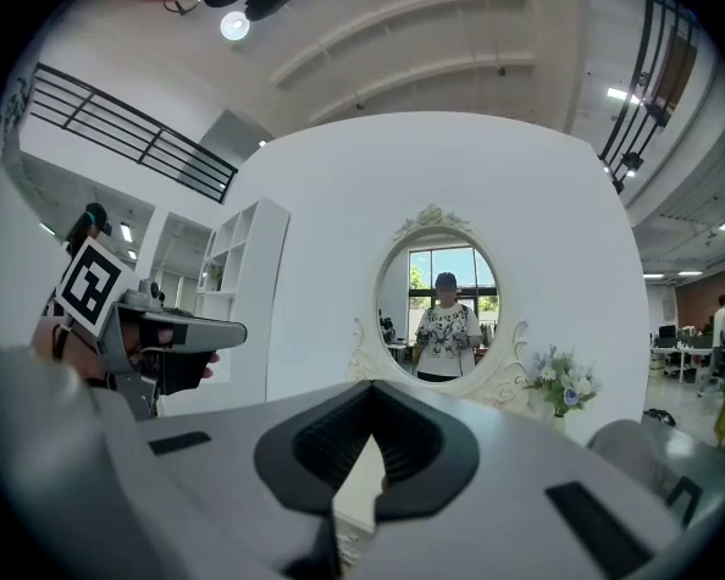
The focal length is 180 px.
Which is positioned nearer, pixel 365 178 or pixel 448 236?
pixel 448 236

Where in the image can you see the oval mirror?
(448, 314)

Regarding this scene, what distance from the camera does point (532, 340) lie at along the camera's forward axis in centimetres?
42.7

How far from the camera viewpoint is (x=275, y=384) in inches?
39.56

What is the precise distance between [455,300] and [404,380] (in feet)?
1.089

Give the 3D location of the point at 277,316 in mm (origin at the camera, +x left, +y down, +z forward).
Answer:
(521, 165, 1079)

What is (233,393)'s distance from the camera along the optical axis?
0.950 metres

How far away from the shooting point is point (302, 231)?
1068 mm

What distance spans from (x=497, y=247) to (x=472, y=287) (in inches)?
6.38

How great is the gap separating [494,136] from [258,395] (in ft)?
6.446

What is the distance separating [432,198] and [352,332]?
2.137ft

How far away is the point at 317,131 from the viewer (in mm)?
1302

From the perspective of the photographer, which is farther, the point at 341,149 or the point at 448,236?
the point at 341,149

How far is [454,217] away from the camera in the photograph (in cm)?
59.6

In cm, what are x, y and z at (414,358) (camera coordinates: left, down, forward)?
(-18.5, 24.6, 62.5)

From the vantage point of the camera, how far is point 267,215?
3.683 feet

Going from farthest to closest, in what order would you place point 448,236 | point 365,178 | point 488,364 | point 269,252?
point 269,252 → point 365,178 → point 448,236 → point 488,364

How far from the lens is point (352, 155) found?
974mm
